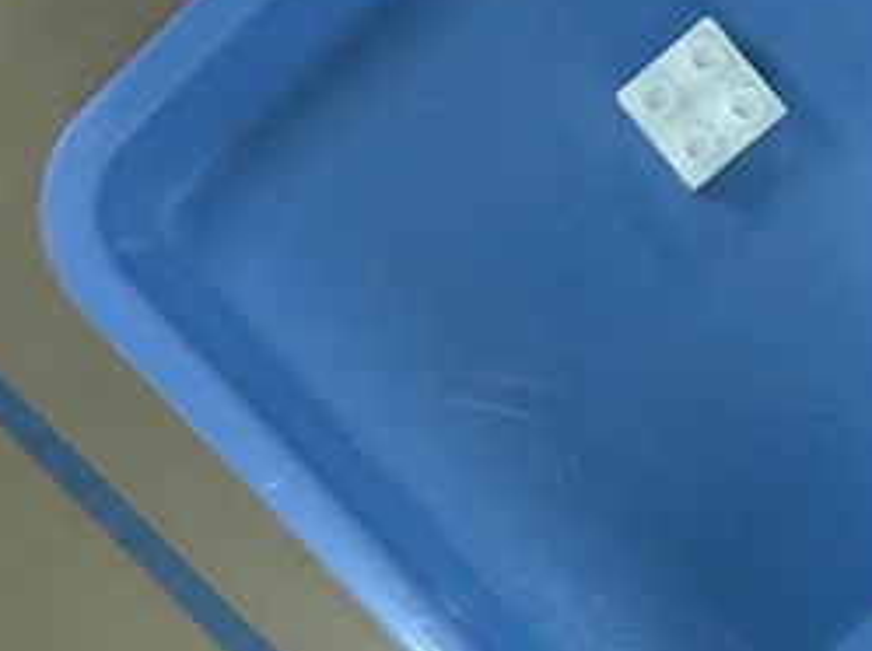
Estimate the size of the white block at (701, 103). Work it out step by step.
True size ≈ 3.3 cm
Opposite edges: (659, 53), (742, 152)
Apparent size = sqrt((742 - 659)^2 + (152 - 53)^2) = 129 px
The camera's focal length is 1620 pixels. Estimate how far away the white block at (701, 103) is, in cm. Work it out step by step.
Depth = focal length * true size / apparent size = 1620 * 3.3 / 129 = 41.4 cm
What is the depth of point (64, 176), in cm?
41.4
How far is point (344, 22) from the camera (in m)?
0.439
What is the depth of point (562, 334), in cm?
44.7
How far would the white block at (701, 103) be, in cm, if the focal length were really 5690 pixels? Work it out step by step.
Depth = focal length * true size / apparent size = 5690 * 3.3 / 129 = 145.6 cm
